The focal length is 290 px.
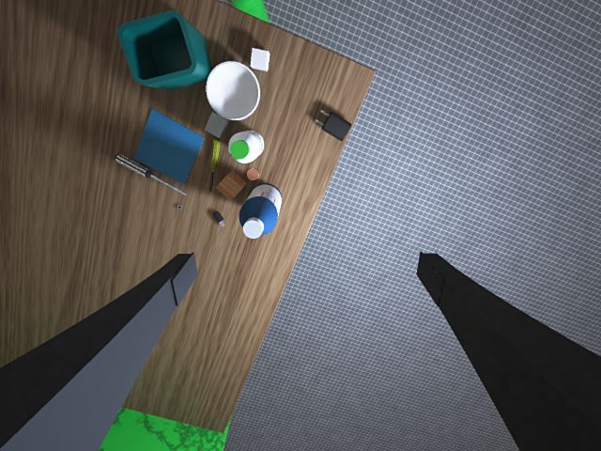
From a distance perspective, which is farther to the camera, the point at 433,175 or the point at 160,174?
the point at 433,175

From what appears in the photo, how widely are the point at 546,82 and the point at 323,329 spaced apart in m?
1.507

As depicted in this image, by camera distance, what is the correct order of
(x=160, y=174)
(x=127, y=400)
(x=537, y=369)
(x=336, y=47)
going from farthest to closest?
(x=336, y=47) → (x=127, y=400) → (x=160, y=174) → (x=537, y=369)

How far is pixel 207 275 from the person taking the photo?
68.5 cm

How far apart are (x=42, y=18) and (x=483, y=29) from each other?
1.356 m

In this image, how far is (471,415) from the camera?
1829mm

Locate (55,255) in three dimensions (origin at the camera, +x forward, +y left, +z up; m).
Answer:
(0.667, 0.566, -0.068)

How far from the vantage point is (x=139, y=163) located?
0.593 m

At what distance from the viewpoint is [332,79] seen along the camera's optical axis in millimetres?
539

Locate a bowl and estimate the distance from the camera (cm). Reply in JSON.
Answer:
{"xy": [233, 90], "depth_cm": 54.2}

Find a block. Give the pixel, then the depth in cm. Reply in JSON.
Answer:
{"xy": [231, 185], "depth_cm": 57.0}

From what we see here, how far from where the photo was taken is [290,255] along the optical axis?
66.5 cm

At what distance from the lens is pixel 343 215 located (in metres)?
1.368

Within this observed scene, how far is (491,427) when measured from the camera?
1.864 m

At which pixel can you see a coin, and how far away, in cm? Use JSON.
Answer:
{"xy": [253, 174], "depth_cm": 59.9}

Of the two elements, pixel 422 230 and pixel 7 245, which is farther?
pixel 422 230

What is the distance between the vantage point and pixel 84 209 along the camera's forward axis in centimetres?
62.8

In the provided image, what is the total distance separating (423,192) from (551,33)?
743 mm

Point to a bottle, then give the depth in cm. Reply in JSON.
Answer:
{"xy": [260, 210], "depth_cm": 47.0}

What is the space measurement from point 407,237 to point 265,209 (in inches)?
43.18

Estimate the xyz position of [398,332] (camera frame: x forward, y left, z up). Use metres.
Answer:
(1.603, -0.546, -0.593)

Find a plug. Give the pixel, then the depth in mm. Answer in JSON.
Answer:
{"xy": [335, 125], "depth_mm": 544}
